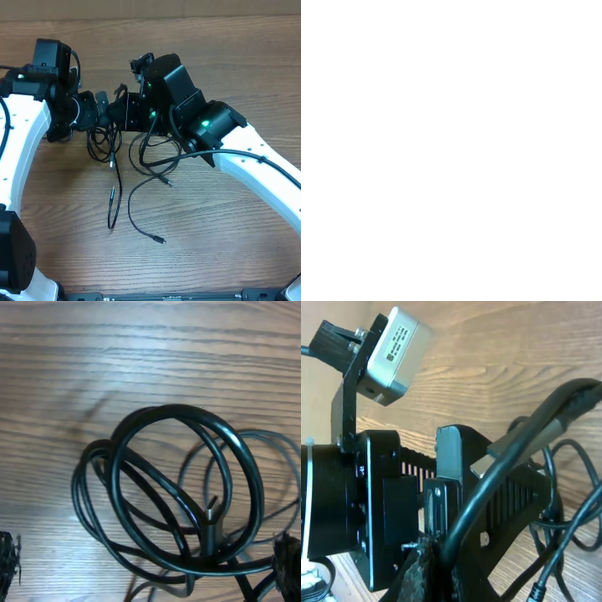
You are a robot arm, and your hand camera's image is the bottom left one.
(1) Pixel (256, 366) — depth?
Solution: 24.3 cm.
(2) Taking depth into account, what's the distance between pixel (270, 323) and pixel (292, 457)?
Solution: 13.4 cm.
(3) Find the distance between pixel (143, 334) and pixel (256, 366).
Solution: 10.7 cm.
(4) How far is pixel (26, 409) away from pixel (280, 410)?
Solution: 22.7 cm.
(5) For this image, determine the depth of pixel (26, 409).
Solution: 20.1 cm.
